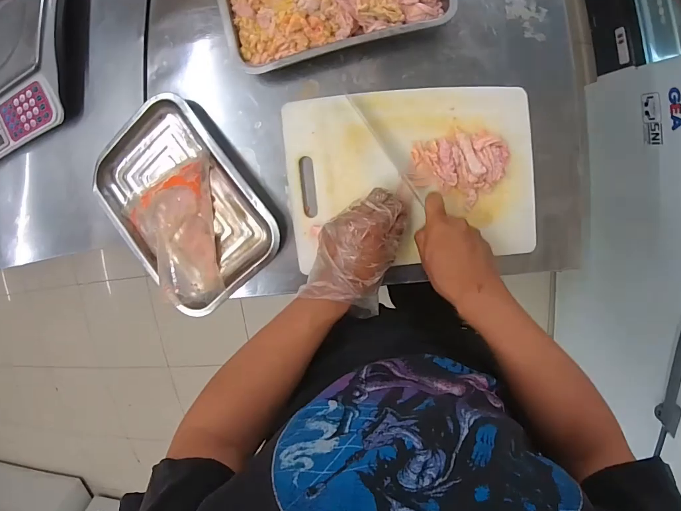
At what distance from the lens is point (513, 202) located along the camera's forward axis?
21.37 inches

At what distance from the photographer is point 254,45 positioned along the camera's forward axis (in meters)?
0.501

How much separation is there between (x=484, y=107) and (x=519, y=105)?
0.186 feet

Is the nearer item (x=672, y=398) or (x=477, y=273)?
(x=477, y=273)

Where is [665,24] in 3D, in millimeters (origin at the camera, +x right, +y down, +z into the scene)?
(953, -753, 795)

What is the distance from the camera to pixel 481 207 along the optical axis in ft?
1.815

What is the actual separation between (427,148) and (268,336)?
32.0 cm

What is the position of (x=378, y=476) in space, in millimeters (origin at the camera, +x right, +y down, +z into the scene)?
(21, 144, 237)

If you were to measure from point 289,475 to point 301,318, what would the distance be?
0.215 metres

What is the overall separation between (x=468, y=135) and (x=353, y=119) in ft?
0.524

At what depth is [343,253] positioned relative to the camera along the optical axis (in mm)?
494

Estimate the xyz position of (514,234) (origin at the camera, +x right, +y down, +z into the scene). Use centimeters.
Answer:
(25.3, -3.3, 55.6)

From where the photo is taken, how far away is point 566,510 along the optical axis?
18.6 cm

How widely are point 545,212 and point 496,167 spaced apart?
106 mm

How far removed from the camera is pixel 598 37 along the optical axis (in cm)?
112.8

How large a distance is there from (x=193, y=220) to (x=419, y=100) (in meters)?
0.363

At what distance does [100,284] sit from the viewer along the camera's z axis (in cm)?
153.4

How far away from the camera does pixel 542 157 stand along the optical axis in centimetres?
53.1

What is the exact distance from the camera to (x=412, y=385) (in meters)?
0.363
